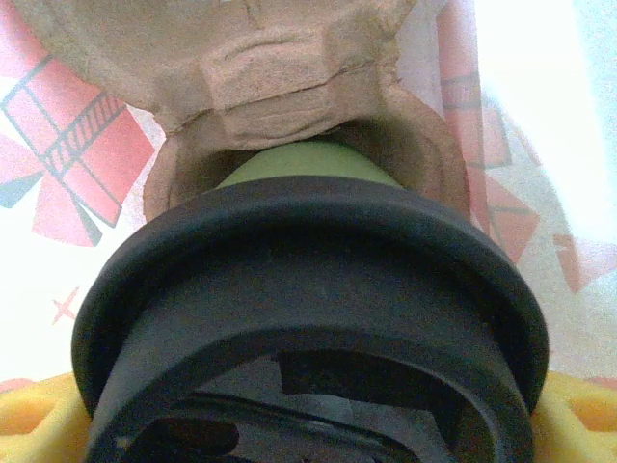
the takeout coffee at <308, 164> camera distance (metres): 0.102
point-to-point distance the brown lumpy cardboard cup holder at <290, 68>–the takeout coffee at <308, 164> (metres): 0.033
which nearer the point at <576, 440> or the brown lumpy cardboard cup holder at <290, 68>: point at <576, 440>
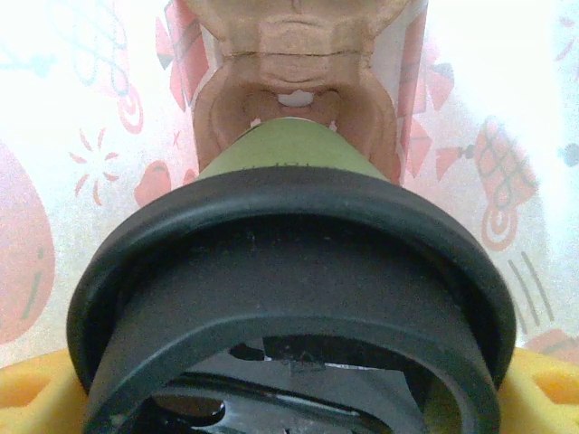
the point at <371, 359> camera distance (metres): 0.068
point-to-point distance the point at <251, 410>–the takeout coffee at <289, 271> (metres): 0.038
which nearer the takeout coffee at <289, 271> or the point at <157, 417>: takeout coffee at <289, 271>
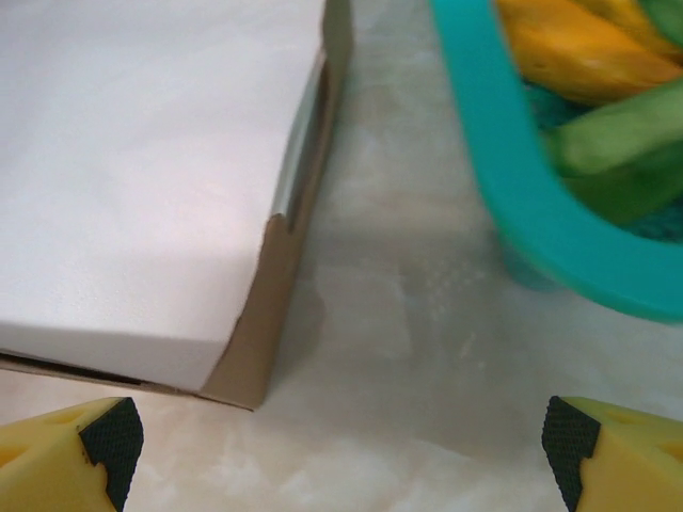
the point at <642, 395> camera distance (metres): 0.154
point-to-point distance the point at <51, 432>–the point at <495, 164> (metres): 0.093
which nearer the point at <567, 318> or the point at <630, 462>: point at <630, 462>
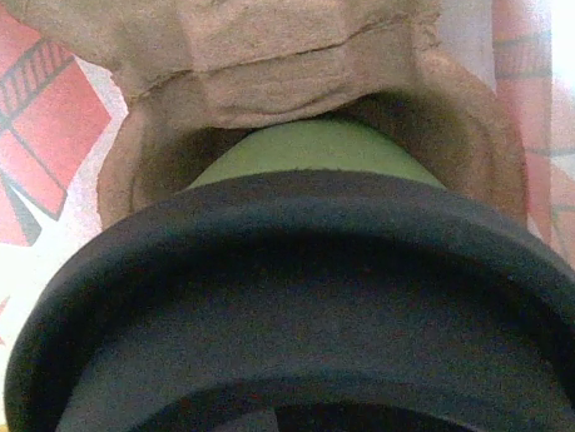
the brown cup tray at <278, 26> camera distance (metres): 0.107
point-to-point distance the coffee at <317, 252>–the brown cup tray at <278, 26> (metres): 0.065
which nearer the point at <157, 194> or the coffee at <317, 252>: coffee at <317, 252>
